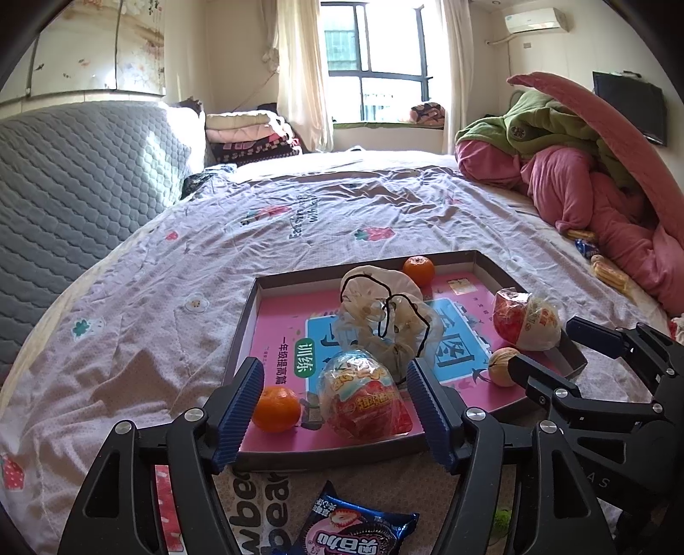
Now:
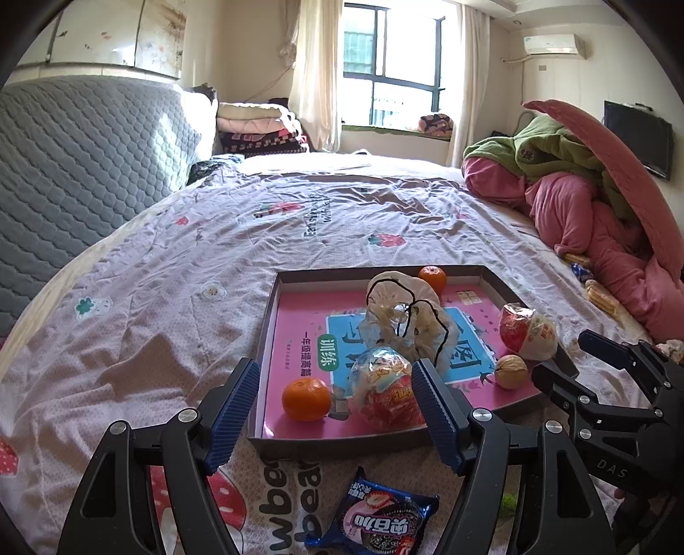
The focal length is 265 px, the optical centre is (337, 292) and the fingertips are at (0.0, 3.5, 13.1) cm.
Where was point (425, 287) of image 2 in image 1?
[403, 280]
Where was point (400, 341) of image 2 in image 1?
[378, 341]
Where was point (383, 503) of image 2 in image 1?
[350, 522]
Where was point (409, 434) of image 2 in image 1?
[383, 445]
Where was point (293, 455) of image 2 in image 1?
[263, 467]
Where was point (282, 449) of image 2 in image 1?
[251, 461]
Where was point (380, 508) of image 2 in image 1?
[346, 527]
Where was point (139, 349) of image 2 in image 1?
[126, 366]
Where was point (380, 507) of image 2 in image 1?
[346, 526]
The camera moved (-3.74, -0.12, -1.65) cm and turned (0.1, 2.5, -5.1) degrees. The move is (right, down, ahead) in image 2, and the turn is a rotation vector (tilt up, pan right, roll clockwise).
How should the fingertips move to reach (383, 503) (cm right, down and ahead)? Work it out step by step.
Match in image 1: (350, 522)
Lens distortion: too large to triangulate
Estimated depth ≈ 12.3 cm
Right of the camera ≈ 2.8 cm
Down from the camera ≈ 13.0 cm
Offset = (right, down, depth) - fingertips = (2.8, 13.0, 12.3) - (0.0, 3.5, 13.1) = (2.8, 9.5, -0.8) cm
Would closing now pinch that exact spot? no
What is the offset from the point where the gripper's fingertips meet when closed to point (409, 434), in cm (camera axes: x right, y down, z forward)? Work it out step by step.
Match in image 1: (383, 445)
Lens distortion: too large to triangulate
Estimated depth ≈ 15.4 cm
Right of the camera ≈ 4.8 cm
Down from the camera ≈ 9.5 cm
Offset = (right, down, depth) - fingertips = (4.8, 9.5, 15.4) - (0.0, 3.5, 13.1) = (4.8, 6.0, 2.3) cm
Would closing now pinch that exact spot? no
